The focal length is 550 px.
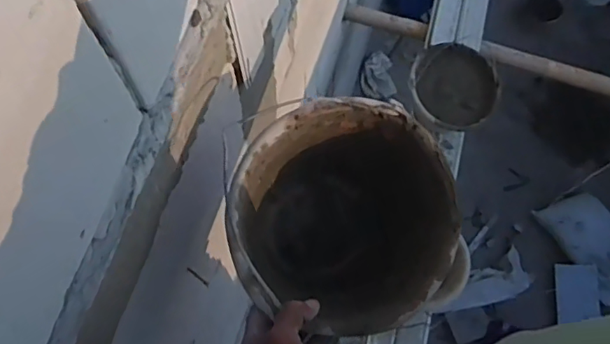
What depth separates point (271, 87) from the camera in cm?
99.5

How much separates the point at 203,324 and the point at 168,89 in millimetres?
652

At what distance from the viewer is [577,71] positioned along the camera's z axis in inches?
75.41

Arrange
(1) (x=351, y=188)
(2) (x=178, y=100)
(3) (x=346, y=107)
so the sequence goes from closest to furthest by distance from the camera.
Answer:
(2) (x=178, y=100) < (3) (x=346, y=107) < (1) (x=351, y=188)

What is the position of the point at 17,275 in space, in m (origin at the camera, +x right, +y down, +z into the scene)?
(-0.199, 0.072, 0.378)

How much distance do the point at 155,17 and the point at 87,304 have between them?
245mm

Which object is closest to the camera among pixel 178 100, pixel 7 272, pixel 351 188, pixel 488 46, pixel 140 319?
pixel 7 272

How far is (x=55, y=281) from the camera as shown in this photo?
1.402ft

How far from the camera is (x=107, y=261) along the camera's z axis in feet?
1.54

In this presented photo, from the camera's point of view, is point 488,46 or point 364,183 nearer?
point 364,183

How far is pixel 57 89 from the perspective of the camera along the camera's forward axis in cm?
34.5

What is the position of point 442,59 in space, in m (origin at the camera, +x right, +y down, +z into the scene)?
(0.391, -0.320, 1.577)

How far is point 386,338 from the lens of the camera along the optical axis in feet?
4.90

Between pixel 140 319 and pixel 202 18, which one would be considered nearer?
pixel 202 18

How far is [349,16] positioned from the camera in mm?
1866

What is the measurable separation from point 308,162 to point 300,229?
90 mm

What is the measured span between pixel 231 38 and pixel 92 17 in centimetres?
30.0

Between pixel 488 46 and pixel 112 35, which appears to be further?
pixel 488 46

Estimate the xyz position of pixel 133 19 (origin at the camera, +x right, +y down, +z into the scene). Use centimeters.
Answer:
(-13.0, -11.5, 41.6)

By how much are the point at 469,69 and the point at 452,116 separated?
0.15 m

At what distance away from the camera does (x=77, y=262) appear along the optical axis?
1.465 feet

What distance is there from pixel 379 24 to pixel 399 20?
69 millimetres

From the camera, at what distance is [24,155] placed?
1.089ft
